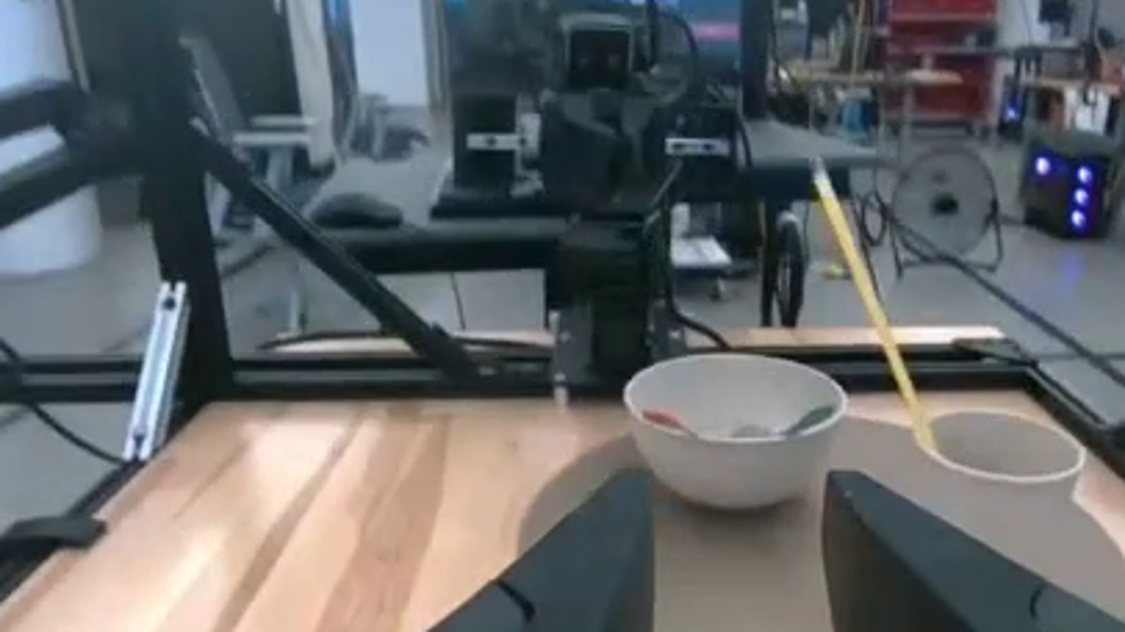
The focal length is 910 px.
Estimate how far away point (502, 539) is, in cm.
57.8
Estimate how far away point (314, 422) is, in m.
0.745
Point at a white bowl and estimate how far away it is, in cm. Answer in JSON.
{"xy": [719, 389], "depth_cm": 68.6}
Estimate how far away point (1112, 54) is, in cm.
526.3
